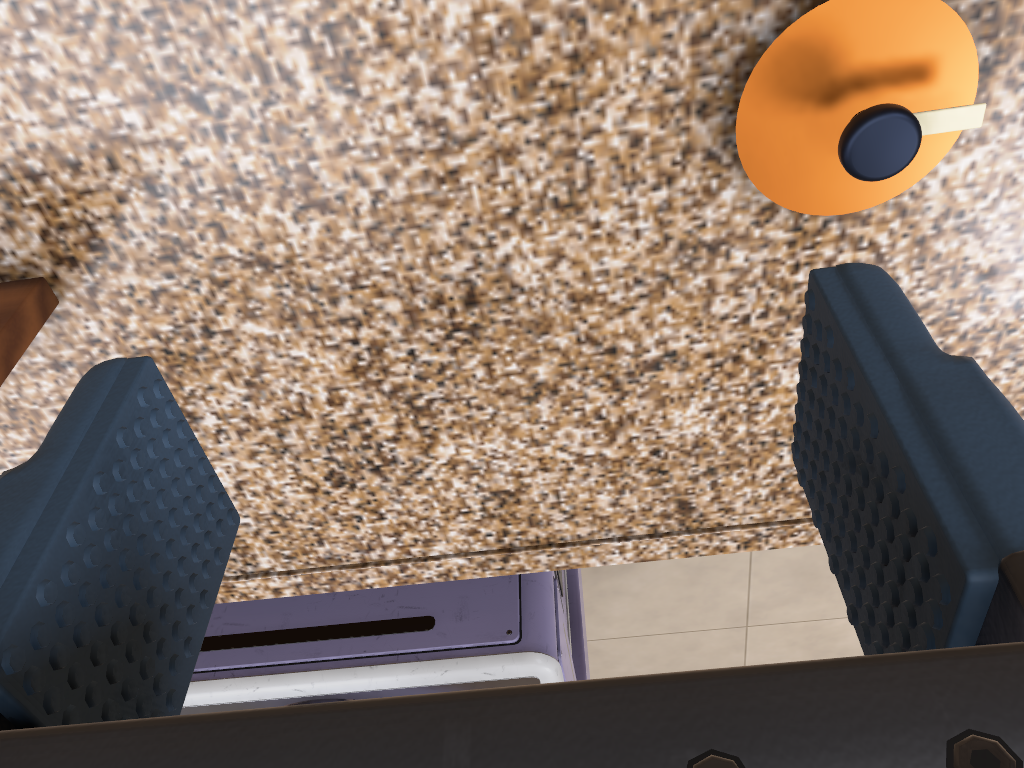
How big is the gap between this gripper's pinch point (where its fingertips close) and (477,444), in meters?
0.465

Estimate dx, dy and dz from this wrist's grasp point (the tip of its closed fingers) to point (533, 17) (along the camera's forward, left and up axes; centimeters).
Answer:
(27.3, -1.4, 18.1)

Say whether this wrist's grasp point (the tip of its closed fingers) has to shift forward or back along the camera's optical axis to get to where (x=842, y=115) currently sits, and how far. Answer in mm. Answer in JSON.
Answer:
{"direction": "forward", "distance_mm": 283}

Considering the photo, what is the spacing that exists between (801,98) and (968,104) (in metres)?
0.083

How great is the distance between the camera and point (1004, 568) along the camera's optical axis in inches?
2.93

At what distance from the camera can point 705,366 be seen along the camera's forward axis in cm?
54.8

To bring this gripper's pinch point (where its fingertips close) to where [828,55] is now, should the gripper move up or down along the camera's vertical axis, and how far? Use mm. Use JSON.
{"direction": "up", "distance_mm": 159}

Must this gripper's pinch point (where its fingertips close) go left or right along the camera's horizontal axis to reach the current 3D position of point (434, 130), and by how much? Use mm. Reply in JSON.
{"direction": "left", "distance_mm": 37}

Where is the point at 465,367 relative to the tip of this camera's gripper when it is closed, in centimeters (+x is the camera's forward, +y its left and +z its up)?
(41.6, 2.7, 1.5)

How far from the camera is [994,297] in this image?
0.513 meters

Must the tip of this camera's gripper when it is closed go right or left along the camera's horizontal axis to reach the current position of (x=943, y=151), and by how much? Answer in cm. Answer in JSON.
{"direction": "right", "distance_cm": 22.4}

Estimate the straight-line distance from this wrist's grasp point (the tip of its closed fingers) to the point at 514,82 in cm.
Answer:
33.3

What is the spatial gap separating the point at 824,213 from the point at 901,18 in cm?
10.1

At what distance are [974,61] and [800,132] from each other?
0.083 m

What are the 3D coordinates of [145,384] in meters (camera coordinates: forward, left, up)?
(0.121, 0.053, 0.000)

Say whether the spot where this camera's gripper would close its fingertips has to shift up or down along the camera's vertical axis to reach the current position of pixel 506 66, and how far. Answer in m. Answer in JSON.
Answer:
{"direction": "up", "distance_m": 0.163}

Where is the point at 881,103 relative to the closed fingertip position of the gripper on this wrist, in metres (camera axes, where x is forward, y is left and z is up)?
(0.279, -0.185, 0.142)

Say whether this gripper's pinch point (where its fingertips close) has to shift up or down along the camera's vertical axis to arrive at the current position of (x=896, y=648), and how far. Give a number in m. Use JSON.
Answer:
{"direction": "down", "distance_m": 0.027}

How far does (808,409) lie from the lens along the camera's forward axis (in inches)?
4.88

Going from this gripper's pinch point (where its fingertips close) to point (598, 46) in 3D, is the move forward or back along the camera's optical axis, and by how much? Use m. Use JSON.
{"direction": "forward", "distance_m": 0.282}
